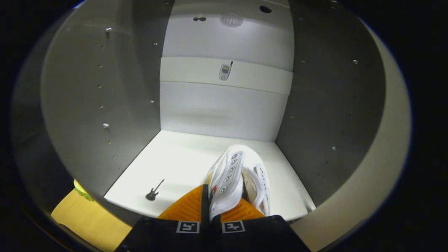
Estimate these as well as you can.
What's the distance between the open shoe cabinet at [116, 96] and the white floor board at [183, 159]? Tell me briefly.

My estimate is 18.6 cm.

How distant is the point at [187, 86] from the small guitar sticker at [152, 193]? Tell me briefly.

Close to 28.1 cm.

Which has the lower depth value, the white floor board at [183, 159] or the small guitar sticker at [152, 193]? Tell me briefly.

The small guitar sticker, by the look of it.

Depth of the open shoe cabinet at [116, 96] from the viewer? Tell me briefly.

It's about 16.0 cm away.

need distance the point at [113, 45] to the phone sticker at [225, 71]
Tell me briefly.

I'd say 25.2 cm.

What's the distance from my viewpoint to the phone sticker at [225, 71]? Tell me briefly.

I'd say 30.9 cm.

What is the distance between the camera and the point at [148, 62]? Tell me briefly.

Estimated at 23.4 cm.

